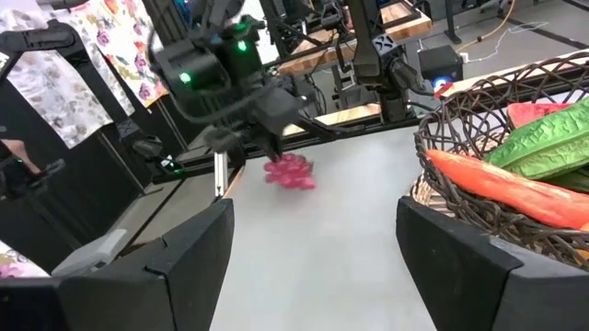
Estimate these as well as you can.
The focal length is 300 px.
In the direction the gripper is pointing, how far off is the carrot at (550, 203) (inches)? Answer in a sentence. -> The axial distance from the jaws to the carrot at (550, 203) is 4.6 in.
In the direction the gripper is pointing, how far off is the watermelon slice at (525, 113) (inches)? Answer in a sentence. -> The axial distance from the jaws to the watermelon slice at (525, 113) is 9.6 in.
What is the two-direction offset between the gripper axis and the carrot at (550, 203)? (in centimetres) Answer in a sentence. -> Aligning the claw with the carrot at (550, 203) in the gripper's own frame takes 19.7 cm to the right and 5.9 cm down.
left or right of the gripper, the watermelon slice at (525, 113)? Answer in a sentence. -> Relative to my fingers, the watermelon slice at (525, 113) is on my right.
